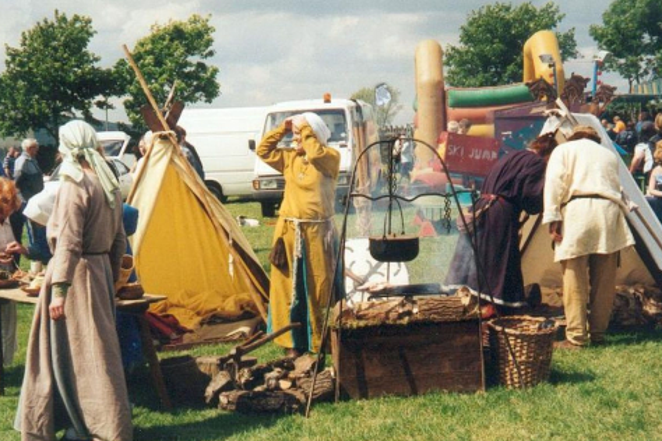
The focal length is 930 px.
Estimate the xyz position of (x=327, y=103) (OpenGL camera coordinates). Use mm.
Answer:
(-63, 2132, -17121)

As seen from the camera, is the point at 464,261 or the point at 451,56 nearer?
the point at 464,261

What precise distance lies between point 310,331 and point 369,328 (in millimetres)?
1296

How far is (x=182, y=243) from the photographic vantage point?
8.59 metres

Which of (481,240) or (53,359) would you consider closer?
(53,359)

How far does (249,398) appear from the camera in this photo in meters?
5.70

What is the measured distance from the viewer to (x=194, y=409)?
5834 millimetres

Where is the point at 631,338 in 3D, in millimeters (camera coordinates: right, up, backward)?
(2350, -921, -7231)

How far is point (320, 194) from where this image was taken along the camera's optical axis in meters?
6.97

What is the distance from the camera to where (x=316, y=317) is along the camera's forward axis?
6917 millimetres

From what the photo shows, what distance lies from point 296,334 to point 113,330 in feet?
7.25

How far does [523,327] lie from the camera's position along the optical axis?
6.07 m

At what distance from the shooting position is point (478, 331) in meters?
5.81

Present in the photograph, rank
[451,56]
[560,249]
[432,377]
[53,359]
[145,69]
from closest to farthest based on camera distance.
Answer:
[53,359]
[432,377]
[560,249]
[145,69]
[451,56]

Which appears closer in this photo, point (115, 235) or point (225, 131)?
point (115, 235)

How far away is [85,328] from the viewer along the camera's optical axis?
492 cm

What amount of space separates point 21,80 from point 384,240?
37.3m

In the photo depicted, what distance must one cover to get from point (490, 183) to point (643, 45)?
46.5 m

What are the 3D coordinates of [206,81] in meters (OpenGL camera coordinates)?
(-5.26, 5.85, -39.52)

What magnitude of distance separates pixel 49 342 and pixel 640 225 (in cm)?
478

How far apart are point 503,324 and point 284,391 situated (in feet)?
5.02

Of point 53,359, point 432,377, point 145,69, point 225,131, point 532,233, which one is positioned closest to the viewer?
point 53,359

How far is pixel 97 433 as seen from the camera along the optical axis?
496cm
